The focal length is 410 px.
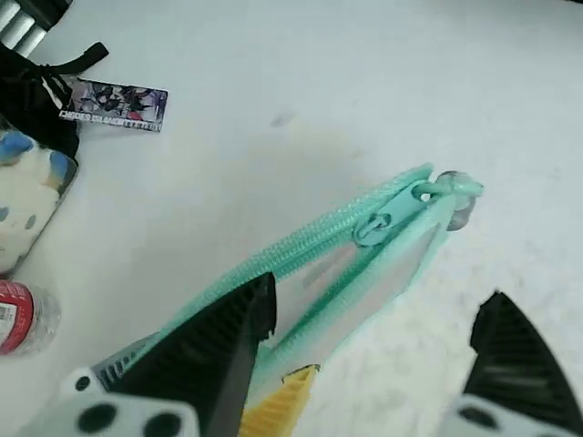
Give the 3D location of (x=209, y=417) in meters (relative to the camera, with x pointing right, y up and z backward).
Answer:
(-0.018, -0.039, -0.081)

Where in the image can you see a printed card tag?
(114,105)

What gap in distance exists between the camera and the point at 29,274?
15.97 inches

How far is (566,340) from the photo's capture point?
280mm

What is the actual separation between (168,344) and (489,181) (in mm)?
299

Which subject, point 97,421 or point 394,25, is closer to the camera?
point 97,421

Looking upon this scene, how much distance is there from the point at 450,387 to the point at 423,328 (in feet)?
0.140

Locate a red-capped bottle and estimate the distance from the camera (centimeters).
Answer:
[19,319], 34.8 centimeters

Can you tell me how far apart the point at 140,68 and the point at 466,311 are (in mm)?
415

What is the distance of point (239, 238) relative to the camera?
1.200 feet

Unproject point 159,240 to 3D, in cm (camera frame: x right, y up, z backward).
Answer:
(-13.1, -2.0, -38.4)

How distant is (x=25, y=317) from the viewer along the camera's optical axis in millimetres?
353

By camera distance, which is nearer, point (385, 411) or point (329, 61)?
point (385, 411)

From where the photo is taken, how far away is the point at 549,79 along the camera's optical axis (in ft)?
1.129

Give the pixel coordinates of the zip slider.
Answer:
(373,228)

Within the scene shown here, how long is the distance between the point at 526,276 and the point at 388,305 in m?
0.101

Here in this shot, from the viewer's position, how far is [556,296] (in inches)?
11.44

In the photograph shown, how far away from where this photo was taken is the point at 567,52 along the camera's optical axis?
34.8cm

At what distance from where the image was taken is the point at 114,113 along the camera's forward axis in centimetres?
41.9
